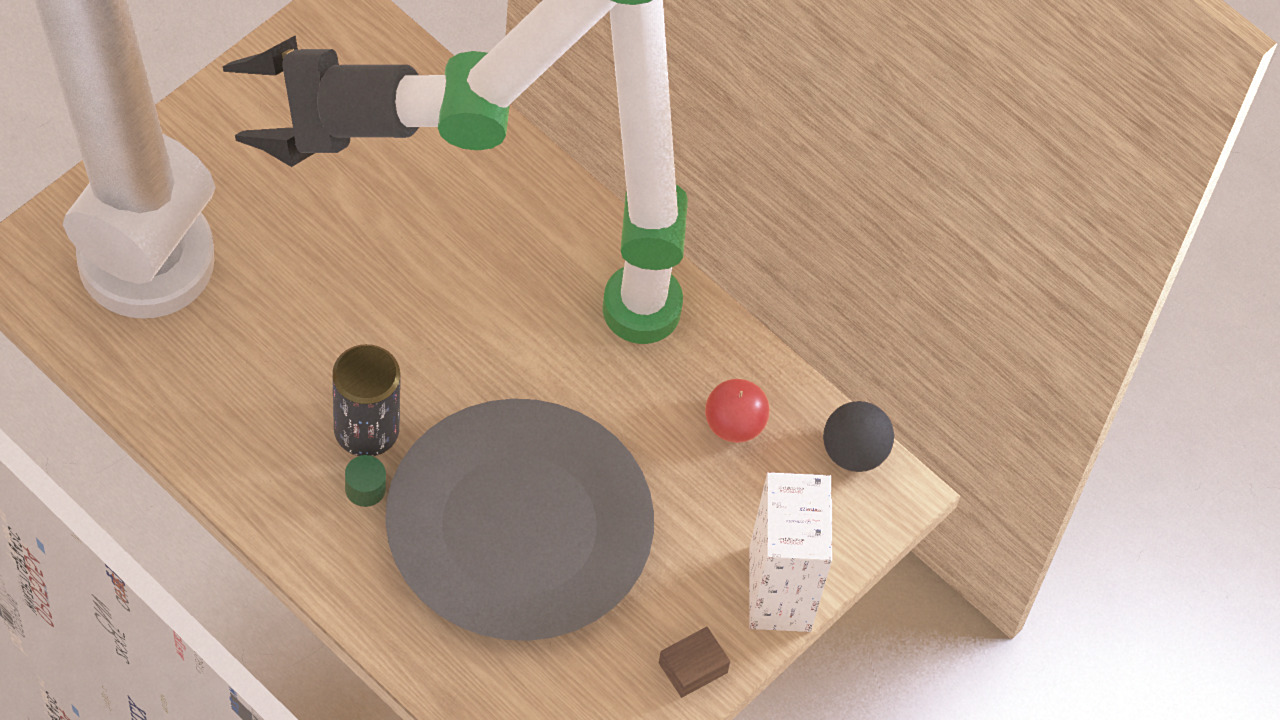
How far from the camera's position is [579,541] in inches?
124.77

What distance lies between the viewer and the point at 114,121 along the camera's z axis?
3009 millimetres

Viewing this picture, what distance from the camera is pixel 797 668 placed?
3978 millimetres

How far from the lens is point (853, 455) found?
318.3cm

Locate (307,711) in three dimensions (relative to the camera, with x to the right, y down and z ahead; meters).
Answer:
(-0.406, 0.429, 3.903)

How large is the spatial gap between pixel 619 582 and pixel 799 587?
0.191 metres

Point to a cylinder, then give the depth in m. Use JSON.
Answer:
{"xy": [365, 480], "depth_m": 3.152}

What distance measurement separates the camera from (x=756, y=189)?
12.316 feet

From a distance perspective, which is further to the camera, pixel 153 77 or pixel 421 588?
pixel 153 77

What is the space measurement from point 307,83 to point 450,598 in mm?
529

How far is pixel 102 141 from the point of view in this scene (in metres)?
3.035

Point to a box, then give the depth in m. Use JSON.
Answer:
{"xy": [790, 552], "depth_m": 3.001}

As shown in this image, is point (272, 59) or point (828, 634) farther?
point (828, 634)

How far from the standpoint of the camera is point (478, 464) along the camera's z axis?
320.2 centimetres

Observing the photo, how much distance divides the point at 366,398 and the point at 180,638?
464 mm

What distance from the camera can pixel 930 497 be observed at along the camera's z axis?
3.226 m

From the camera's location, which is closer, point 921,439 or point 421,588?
point 421,588

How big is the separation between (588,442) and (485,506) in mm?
124

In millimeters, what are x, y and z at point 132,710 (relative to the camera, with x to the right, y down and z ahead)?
(-475, 328, 2997)
